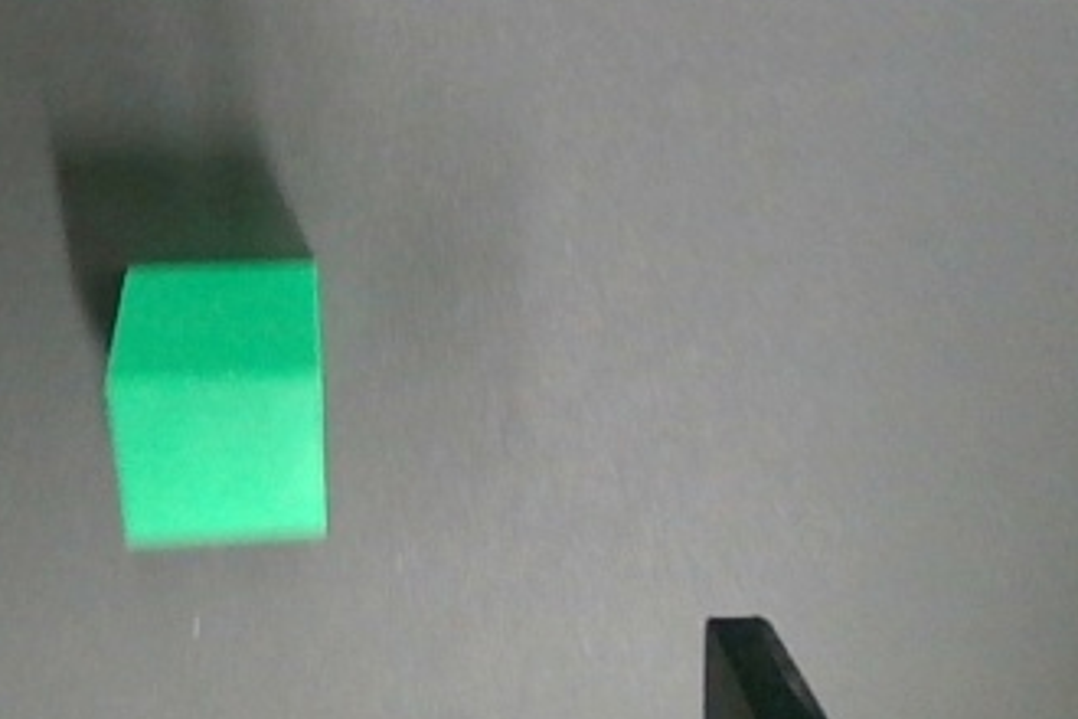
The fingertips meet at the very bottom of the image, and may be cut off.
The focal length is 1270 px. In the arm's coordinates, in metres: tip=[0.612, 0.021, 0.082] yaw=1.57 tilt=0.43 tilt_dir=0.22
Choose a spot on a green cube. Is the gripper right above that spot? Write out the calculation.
Green cube: at (217, 344)
Going straight down, the gripper lands at: (321, 436)
Gap right in the picture ≈ -0.016 m
Gap up in the picture ≈ 0.014 m
Picture right, in the arm's axes = (cos(yaw), sin(yaw)) = (cos(1.57), sin(1.57)) = (0.001, 1.000)
Picture up, in the arm's axes = (-sin(yaw), cos(yaw)) = (-1.000, 0.001)
Move = gap right × picture right + gap up × picture up = -0.016 × (0.001, 1.000) + 0.014 × (-1.000, 0.001) = (-0.014, -0.016) m
Target = tip + move = (0.612, 0.021) + (-0.014, -0.016) = (0.598, 0.005) m
Distance to move = √((-0.014)² + (-0.016)²) = 0.021 m
Lined up (within 0.02 m)? 0.021 ≥ 0.02, so no
